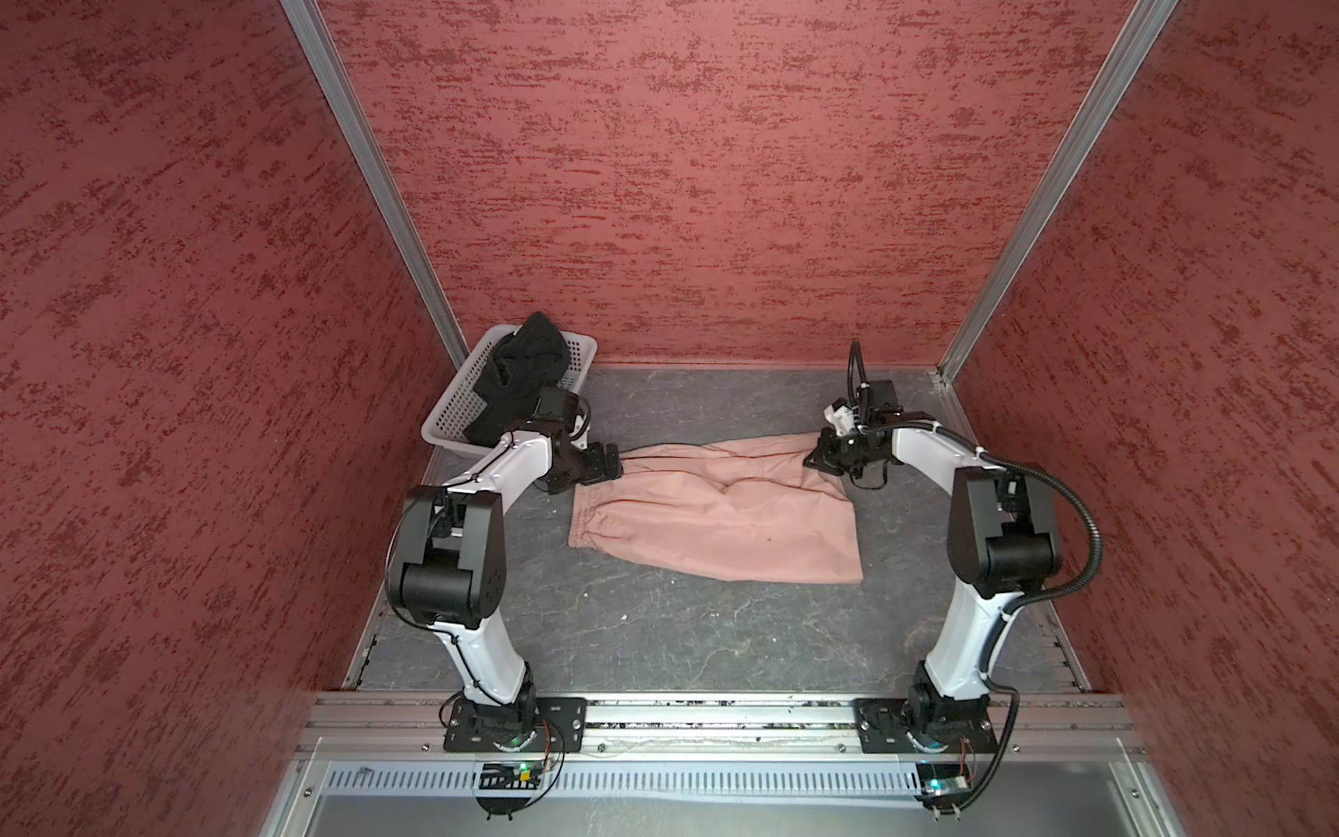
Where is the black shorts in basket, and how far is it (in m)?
(533, 357), 1.124 m
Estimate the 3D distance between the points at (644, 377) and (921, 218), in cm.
67.2
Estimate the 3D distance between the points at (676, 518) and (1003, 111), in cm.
87.9
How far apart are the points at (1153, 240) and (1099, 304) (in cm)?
11.8
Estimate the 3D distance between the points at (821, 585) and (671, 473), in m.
0.333
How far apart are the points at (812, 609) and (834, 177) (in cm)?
76.4
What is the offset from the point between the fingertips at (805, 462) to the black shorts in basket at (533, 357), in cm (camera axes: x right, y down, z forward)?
-57.4, -22.1, 13.1
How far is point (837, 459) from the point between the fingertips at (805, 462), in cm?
10.6
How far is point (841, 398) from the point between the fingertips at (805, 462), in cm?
14.2
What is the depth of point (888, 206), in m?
0.946
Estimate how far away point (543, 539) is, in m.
0.948
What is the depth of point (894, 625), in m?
0.864
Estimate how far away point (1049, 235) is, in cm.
94.6
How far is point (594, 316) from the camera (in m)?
1.154
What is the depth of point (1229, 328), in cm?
62.7
